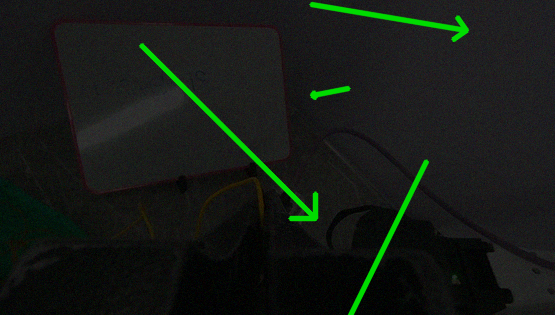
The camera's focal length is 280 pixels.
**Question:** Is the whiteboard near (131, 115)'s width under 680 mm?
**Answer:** yes

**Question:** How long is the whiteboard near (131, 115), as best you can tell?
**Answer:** 416 mm

